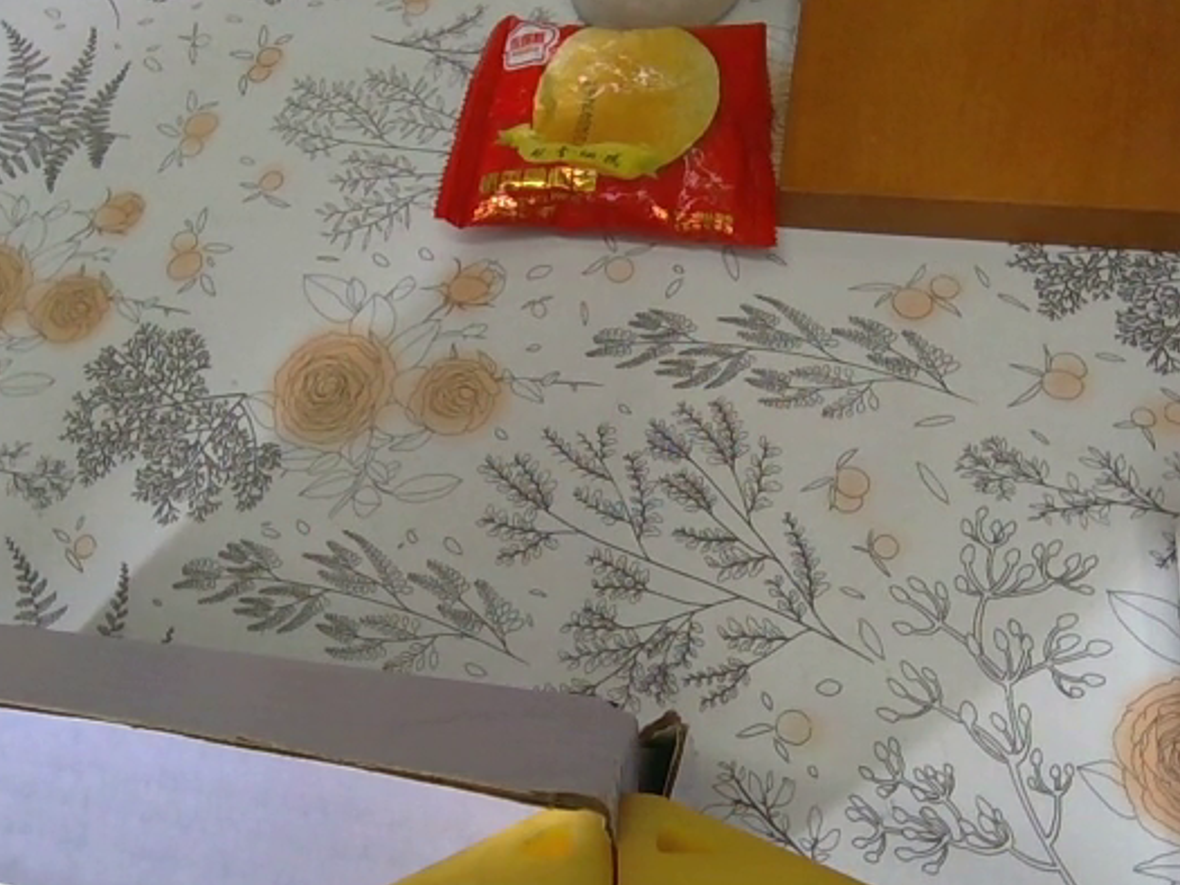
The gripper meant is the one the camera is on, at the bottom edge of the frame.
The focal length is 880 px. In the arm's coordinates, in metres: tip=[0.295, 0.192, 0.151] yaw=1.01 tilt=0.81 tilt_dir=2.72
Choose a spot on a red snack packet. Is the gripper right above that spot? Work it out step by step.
Red snack packet: at (522, 167)
Going straight down, the gripper lands at: (689, 847)
Gap right in the image ≈ -0.040 m
Gap up in the image ≈ 0.201 m
Image right, in the arm's axes = (cos(yaw), sin(yaw)) = (cos(1.01), sin(1.01)) = (0.532, 0.847)
Image up, in the arm's axes = (-sin(yaw), cos(yaw)) = (-0.847, 0.532)
Move = gap right × image right + gap up × image up = -0.040 × (0.532, 0.847) + 0.201 × (-0.847, 0.532) = (-0.192, 0.073) m
New position = tip + move = (0.295, 0.192) + (-0.192, 0.073) = (0.103, 0.265) m
Length of the move = √((-0.192)² + 0.073²) = 0.205 m
Lined up (within 0.02 m)? 0.205 ≥ 0.02, so no
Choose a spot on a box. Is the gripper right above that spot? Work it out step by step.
Box: at (228, 794)
Going straight down, the gripper lands at: (689, 847)
Gap right in the image ≈ -0.041 m
Gap up in the image ≈ 0.006 m
Image right, in the arm's axes = (cos(yaw), sin(yaw)) = (cos(1.01), sin(1.01)) = (0.532, 0.847)
Image up, in the arm's axes = (-sin(yaw), cos(yaw)) = (-0.847, 0.532)
Move = gap right × image right + gap up × image up = -0.041 × (0.532, 0.847) + 0.006 × (-0.847, 0.532) = (-0.027, -0.032) m
New position = tip + move = (0.295, 0.192) + (-0.027, -0.032) = (0.268, 0.160) m
Length of the move = √((-0.027)² + (-0.032)²) = 0.042 m
Lined up (within 0.02 m)? 0.042 ≥ 0.02, so no
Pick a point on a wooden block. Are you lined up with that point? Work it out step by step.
Wooden block: at (1008, 108)
Going straight down, the gripper lands at: (689, 847)
Gap right in the image ≈ 0.107 m
Gap up in the image ≈ 0.202 m
Image right, in the arm's axes = (cos(yaw), sin(yaw)) = (cos(1.01), sin(1.01)) = (0.532, 0.847)
Image up, in the arm's axes = (-sin(yaw), cos(yaw)) = (-0.847, 0.532)
Move = gap right × image right + gap up × image up = 0.107 × (0.532, 0.847) + 0.202 × (-0.847, 0.532) = (-0.114, 0.198) m
New position = tip + move = (0.295, 0.192) + (-0.114, 0.198) = (0.181, 0.390) m
Length of the move = √((-0.114)² + 0.198²) = 0.228 m
Lined up (within 0.02 m)? 0.228 ≥ 0.02, so no
